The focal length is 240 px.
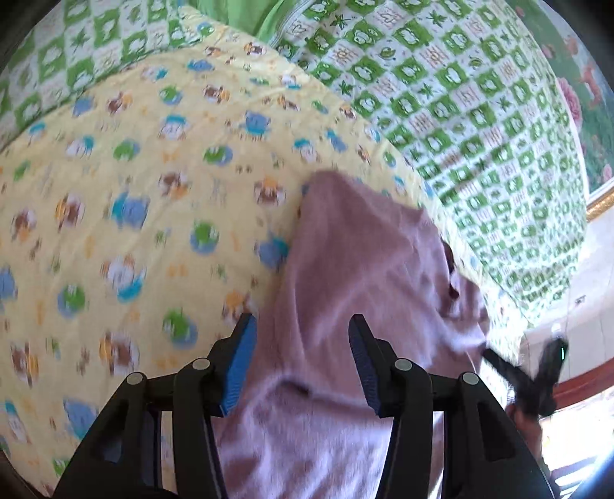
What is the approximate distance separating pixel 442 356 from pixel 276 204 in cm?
32.1

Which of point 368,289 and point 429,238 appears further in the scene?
point 429,238

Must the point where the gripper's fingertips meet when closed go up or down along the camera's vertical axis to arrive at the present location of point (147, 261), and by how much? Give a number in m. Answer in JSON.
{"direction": "up", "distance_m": 0.032}

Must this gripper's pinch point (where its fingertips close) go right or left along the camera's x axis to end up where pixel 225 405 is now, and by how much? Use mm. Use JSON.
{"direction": "left", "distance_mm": 25}

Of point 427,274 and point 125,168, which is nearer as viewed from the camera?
point 125,168

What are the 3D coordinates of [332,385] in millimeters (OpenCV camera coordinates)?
(27, 114, 188)

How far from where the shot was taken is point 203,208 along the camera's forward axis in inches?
7.43

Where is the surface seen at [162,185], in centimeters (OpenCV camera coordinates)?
(-12.1, -6.3, 17.2)

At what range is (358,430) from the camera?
0.644 ft

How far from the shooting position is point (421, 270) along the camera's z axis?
1.034 feet

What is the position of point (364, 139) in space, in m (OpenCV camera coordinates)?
(0.096, -0.183, 0.328)

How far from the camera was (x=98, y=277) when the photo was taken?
126 mm

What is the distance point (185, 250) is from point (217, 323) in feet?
0.202

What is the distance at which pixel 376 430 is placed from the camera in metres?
0.206

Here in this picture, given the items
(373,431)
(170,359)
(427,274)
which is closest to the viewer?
(170,359)

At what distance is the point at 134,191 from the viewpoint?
16.2 centimetres

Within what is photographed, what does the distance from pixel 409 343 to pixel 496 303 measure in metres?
0.523

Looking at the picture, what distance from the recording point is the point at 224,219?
7.78 inches

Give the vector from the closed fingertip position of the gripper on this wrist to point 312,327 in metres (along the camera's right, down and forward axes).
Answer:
(0.009, 0.024, 0.063)

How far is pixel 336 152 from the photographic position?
293 mm

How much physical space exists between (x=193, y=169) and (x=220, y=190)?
0.112 feet

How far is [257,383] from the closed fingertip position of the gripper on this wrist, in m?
0.082

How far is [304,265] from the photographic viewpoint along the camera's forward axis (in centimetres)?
21.4

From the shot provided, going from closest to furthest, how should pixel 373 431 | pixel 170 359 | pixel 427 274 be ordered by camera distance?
pixel 170 359 → pixel 373 431 → pixel 427 274

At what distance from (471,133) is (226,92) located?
1.282ft
